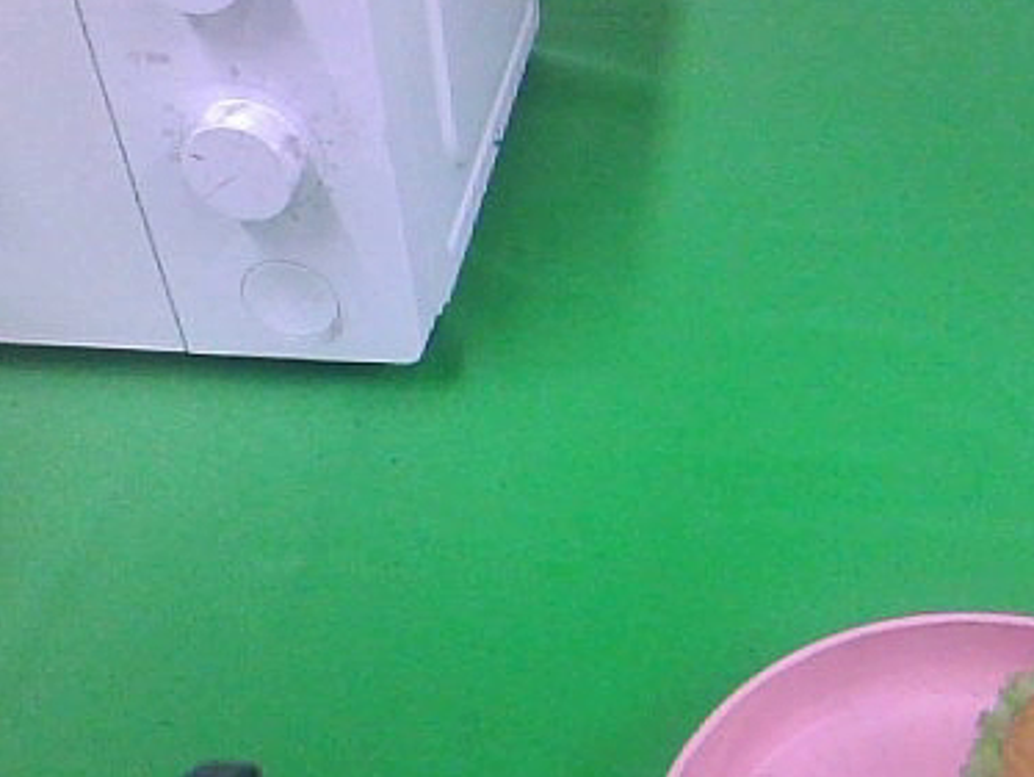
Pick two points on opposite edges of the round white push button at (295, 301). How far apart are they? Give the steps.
Physical span ≈ 3.5 cm
Edges: (245, 276), (336, 322)
Apparent span = √((336 - 245)² + (322 - 276)²) = 102 px
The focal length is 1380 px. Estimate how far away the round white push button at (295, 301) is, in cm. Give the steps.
Depth = focal length · physical span / apparent span = 1380 · 3.5 / 102 = 47.4 cm
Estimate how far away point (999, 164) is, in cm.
62.2
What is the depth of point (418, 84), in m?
0.490
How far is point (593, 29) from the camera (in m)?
0.730
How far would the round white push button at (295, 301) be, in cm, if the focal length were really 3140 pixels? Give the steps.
Depth = focal length · physical span / apparent span = 3140 · 3.5 / 102 = 107.7 cm
